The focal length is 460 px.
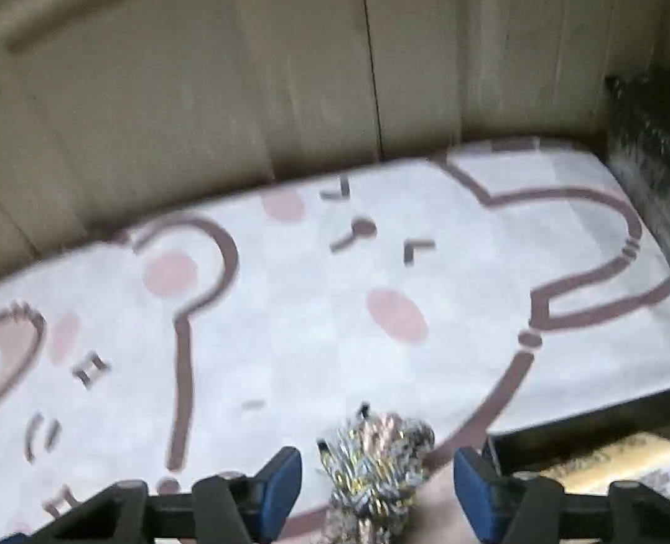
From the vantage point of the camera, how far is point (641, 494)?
0.067 meters

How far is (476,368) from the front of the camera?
0.250 metres

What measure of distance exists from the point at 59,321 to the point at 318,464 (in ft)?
0.833

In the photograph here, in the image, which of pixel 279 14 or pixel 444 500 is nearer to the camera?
pixel 444 500

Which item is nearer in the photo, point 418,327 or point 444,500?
point 444,500

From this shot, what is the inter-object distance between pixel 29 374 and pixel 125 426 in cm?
12.3

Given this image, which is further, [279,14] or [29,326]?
[29,326]

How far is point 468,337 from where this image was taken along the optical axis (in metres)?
0.265

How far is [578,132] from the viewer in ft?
1.230

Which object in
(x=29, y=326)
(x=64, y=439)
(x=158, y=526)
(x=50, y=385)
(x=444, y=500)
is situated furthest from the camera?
(x=29, y=326)

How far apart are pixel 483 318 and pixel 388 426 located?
0.105 metres

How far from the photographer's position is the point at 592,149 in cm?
36.9

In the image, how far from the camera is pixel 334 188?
14.29 inches

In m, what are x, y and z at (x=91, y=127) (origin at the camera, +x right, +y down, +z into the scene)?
(-0.194, -0.121, 0.321)

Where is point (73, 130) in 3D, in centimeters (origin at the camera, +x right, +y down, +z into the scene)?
(-20.9, -12.0, 31.9)

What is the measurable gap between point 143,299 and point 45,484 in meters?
0.152

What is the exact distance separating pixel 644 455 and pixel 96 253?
414 millimetres

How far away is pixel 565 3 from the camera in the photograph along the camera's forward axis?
0.926 feet

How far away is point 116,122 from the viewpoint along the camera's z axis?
324 mm

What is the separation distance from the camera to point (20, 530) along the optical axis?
0.724 feet

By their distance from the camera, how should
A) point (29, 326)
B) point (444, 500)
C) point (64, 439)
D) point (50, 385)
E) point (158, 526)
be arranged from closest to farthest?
point (158, 526) < point (444, 500) < point (64, 439) < point (50, 385) < point (29, 326)

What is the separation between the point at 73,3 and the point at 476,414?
1.212 feet

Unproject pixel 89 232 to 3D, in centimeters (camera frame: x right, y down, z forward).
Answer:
(-23.1, -4.5, 39.5)
